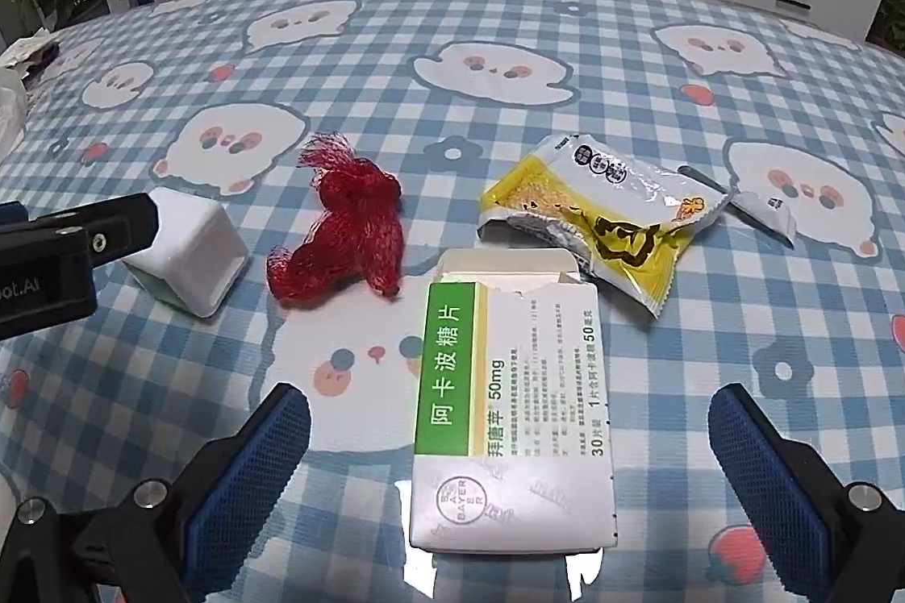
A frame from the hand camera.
**Grasp planning: width of the box near (x=512, y=465)?
Options: 0.059 m | 0.086 m**
0.059 m

**Where along the depth axis is the packet near (x=629, y=218), counting from the camera?
Options: 0.377 m | 0.214 m**
0.214 m

